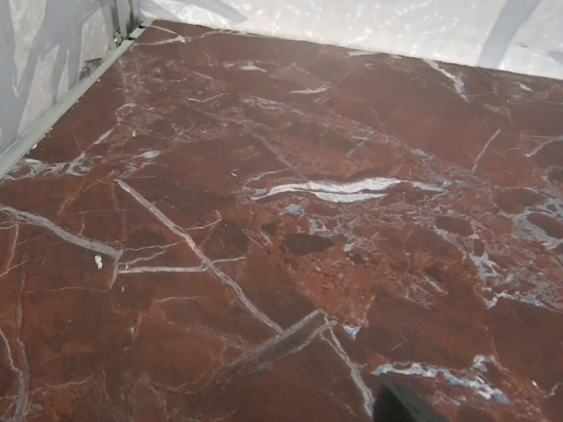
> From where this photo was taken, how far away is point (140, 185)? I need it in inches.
Around 9.9 inches
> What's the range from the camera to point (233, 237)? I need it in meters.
Around 0.237 meters
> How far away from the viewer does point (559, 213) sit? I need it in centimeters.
Around 28.9 centimeters
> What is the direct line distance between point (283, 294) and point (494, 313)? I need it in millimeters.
Around 105 millimeters
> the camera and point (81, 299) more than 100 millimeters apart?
Yes
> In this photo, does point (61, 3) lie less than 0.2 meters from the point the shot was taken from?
No
